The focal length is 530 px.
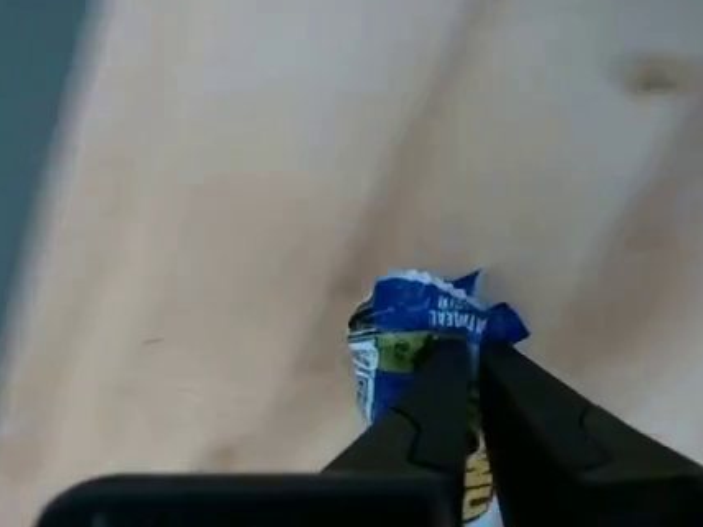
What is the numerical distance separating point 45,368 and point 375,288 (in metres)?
0.081

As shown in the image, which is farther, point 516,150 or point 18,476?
point 18,476

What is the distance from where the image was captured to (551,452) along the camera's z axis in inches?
2.38

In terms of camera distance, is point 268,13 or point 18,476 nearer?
point 268,13

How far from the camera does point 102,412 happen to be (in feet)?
0.435

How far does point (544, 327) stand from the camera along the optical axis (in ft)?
0.356

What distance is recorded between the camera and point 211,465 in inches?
5.18

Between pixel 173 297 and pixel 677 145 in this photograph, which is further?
pixel 173 297

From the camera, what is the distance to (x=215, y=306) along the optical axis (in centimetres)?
12.0

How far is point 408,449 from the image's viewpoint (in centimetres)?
6.2

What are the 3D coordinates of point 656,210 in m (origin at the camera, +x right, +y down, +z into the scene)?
(0.060, -0.010, 0.098)

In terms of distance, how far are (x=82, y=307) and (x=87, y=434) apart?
0.106ft

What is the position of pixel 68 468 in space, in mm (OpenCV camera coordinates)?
(-68, 50, 138)

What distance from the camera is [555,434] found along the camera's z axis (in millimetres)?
63

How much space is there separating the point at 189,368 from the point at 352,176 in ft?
0.190

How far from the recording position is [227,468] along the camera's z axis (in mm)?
131

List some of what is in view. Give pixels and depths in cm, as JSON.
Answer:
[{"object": "blue-and-white granola bar", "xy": [411, 325], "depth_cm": 10.3}]

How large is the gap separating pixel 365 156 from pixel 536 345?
53 mm
